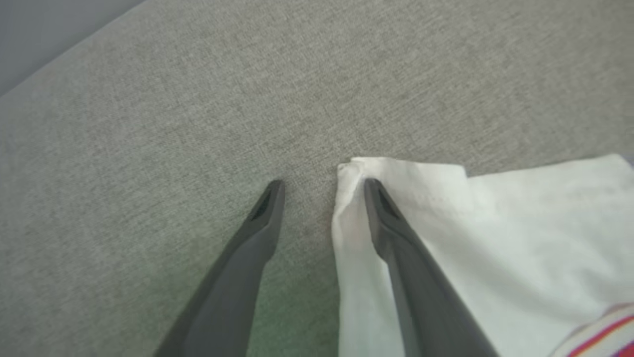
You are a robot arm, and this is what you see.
The depth of the surface at <204, 314> is 5.8cm.
The image puts the surface at <417, 307> at a depth of 6.2cm.
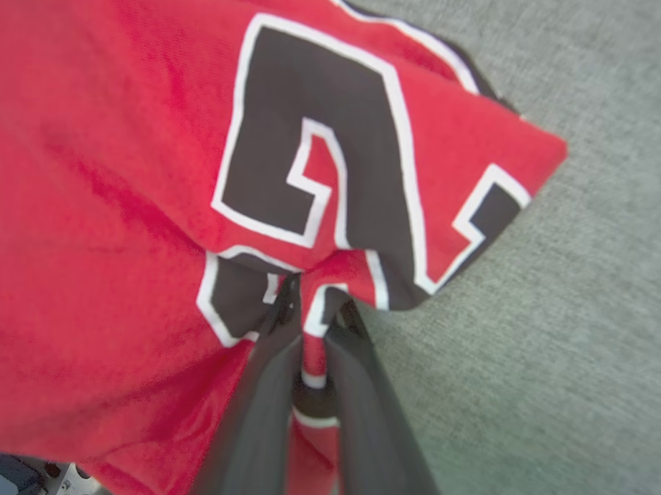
The depth of the surface at <450, 337> is 9.3cm.
The image puts the surface at <605, 112> at a depth of 8.4cm.
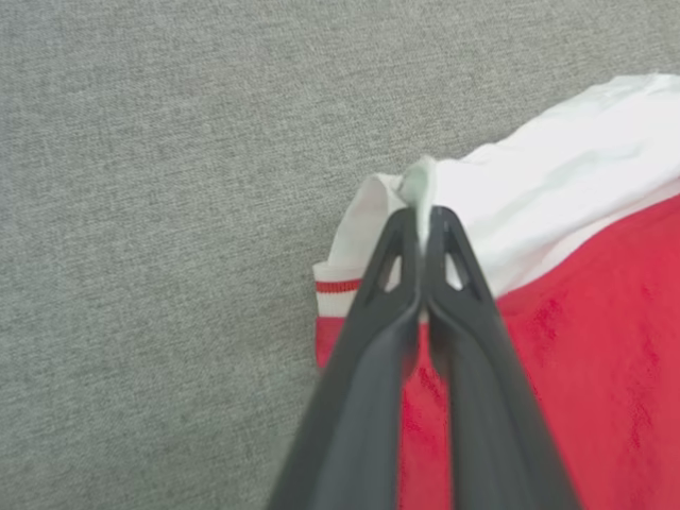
The depth of the surface at <98, 98> is 18.4cm.
The image puts the surface at <32, 421> at a depth of 16.3cm.
